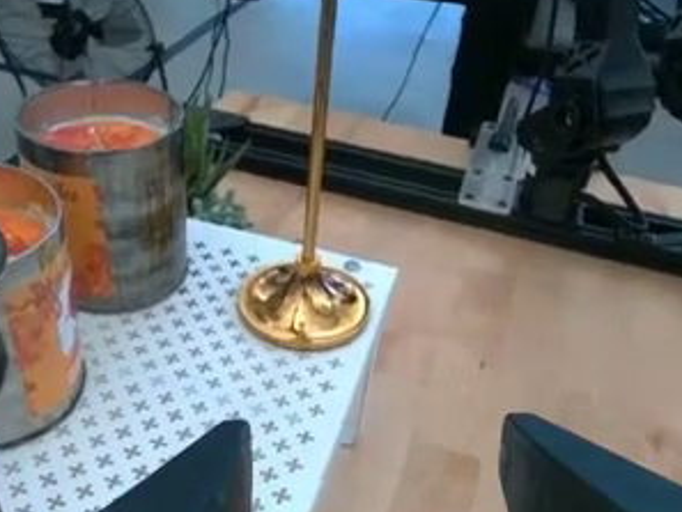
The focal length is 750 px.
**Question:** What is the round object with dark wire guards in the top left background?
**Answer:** A fan

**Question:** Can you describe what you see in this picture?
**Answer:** Two glass jar candles with orange wax and a gold stand sit on a small white patterned table on a wooden surface, with a fan, a green plant and black robotic equipment behind them.

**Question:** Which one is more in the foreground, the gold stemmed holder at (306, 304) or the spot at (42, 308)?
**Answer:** The spot at (42, 308).

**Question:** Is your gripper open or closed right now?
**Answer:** Your gripper is open.

